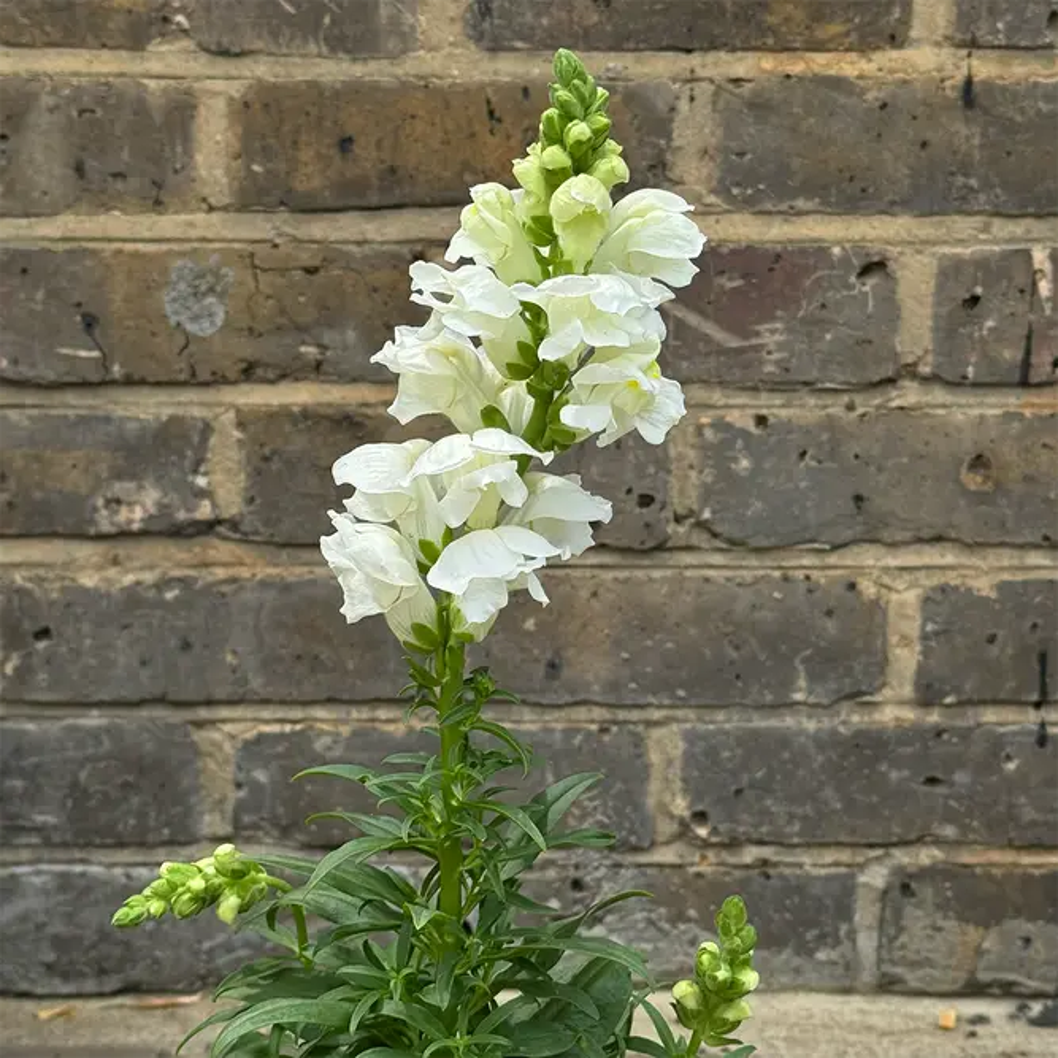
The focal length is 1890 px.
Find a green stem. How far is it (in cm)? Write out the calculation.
Position in the image: (449, 765)
Opposite edges: (446, 638), (456, 920)
Size in pixels = √((456 − 446)² + (920 − 638)²) = 282 px
Real size ≈ 9.3 cm
Depth = focal length × real size / size in pixels = 1890 × 9.3 / 282 = 62.3 cm
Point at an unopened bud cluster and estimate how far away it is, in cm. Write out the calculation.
Position in the image: (199, 889)
Opposite edges: (115, 912), (265, 873)
Size in pixels = √((265 − 115)² + (912 − 873)²) = 155 px
Real size ≈ 5.2 cm
Depth = focal length × real size / size in pixels = 1890 × 5.2 / 155 = 63.4 cm
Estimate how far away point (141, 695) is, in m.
0.897
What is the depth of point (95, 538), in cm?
88.8
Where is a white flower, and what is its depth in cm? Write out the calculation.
Position in the image: (595, 313)
Opposite edges: (519, 297), (659, 313)
Size in pixels = √((659 − 519)² + (313 − 297)²) = 141 px
Real size ≈ 4.3 cm
Depth = focal length × real size / size in pixels = 1890 × 4.3 / 141 = 57.6 cm
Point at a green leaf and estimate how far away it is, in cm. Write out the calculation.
Position in the image: (351, 855)
Opposite edges: (305, 885), (402, 841)
Size in pixels = √((402 − 305)² + (885 − 841)²) = 107 px
Real size ≈ 3.4 cm
Depth = focal length × real size / size in pixels = 1890 × 3.4 / 107 = 60.1 cm
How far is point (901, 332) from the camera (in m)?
0.878
